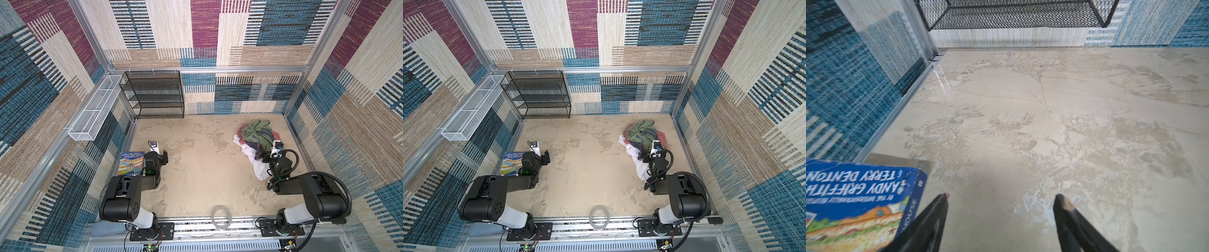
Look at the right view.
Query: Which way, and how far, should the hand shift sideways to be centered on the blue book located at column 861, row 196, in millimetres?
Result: 143 millimetres to the left
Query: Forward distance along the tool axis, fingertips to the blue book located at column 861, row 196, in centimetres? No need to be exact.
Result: Roughly 4 centimetres
